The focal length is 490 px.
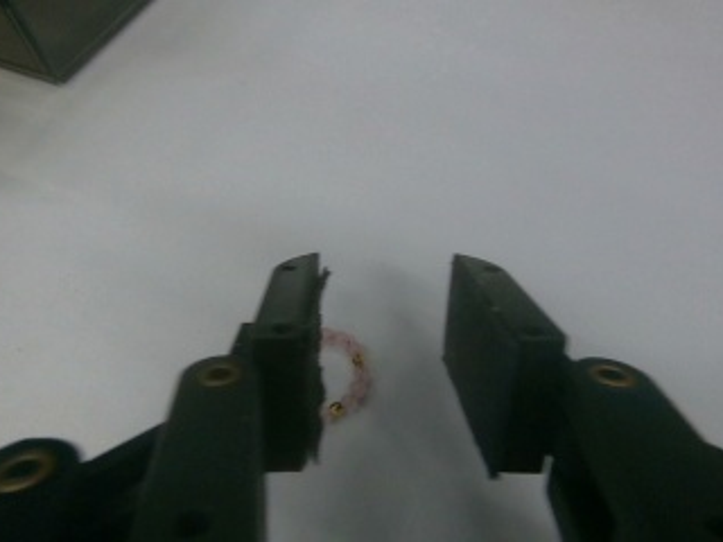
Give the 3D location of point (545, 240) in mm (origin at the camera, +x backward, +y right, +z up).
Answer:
(-157, 58, 10)

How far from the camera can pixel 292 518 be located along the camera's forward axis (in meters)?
0.115

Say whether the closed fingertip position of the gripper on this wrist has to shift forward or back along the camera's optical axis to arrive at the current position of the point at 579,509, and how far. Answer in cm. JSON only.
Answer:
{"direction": "back", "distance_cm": 5.1}

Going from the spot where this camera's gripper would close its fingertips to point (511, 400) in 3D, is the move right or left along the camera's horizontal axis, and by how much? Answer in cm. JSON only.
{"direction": "right", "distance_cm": 1.9}

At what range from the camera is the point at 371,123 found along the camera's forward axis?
183 millimetres

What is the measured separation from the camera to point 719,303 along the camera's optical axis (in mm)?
148

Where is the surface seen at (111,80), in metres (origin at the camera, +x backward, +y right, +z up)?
(-0.192, -0.101, 0.077)

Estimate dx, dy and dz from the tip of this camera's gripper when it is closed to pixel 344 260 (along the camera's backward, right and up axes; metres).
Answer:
(-0.039, -0.008, 0.010)

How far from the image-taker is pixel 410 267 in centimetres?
15.1

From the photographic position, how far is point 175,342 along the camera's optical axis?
13.7cm

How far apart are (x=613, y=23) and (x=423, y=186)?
128mm

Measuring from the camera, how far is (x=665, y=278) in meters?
0.152

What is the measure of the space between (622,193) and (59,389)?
0.183 meters

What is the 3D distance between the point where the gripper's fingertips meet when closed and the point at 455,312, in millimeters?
22

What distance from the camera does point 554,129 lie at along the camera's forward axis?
0.183 m

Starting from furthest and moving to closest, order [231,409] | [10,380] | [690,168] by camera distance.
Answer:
[690,168]
[10,380]
[231,409]

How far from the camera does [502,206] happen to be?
0.538 ft

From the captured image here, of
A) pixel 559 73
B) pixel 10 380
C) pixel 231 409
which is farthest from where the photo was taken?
pixel 559 73

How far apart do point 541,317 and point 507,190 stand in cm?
9.9

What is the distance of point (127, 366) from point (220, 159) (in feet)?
0.259

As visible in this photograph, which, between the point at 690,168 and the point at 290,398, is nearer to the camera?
the point at 290,398

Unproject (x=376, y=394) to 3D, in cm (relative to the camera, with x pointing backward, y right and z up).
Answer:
(-13.1, 0.4, -3.3)

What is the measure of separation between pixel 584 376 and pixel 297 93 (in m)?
0.158

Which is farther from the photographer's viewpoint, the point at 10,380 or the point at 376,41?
the point at 376,41

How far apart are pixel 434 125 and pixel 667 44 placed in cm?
11.2

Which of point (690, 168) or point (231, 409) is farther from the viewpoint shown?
point (690, 168)

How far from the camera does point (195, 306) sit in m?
0.143
